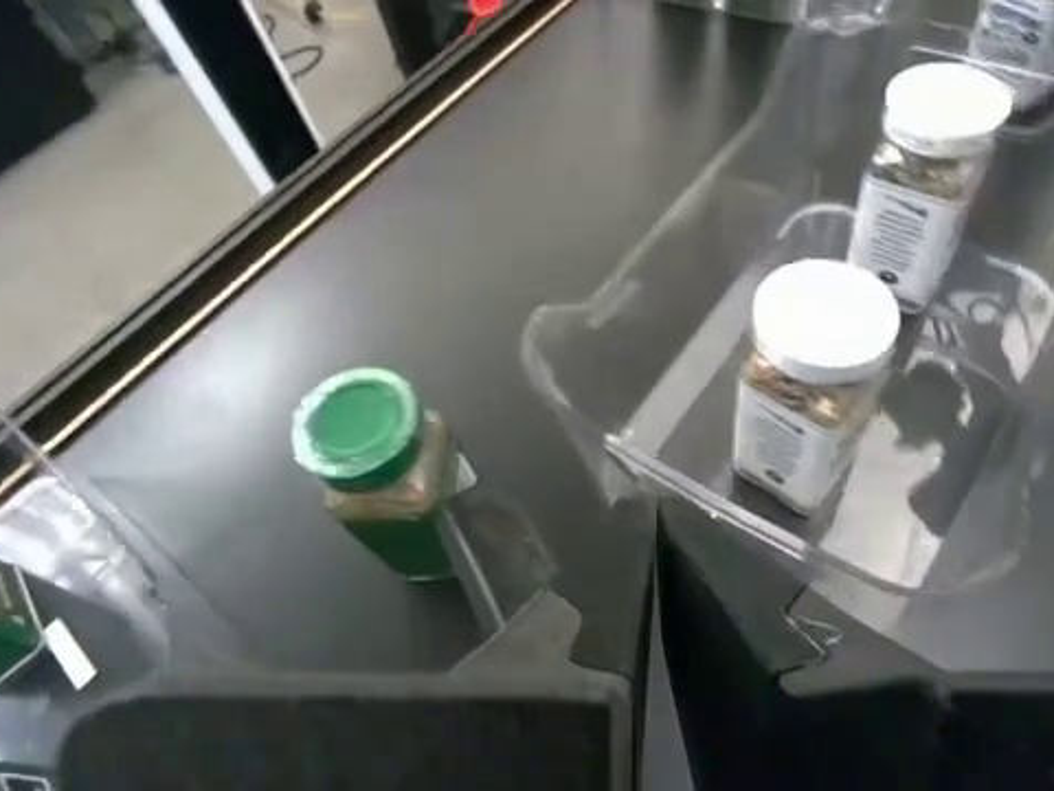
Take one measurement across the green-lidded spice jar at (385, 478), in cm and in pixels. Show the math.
True size ≈ 5.0 cm
Edges: (340, 519), (445, 426)
Apparent size = √((445 − 340)² + (519 − 426)²) = 140 px
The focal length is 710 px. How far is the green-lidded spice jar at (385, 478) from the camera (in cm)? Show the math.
Distance = focal length × true size ÷ apparent size = 710 × 5.0 ÷ 140 = 25.4 cm
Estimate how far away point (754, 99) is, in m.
0.475
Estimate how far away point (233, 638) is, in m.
0.323
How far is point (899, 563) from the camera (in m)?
0.299
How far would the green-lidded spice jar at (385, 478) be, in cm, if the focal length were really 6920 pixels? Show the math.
Distance = focal length × true size ÷ apparent size = 6920 × 5.0 ÷ 140 = 247.1 cm
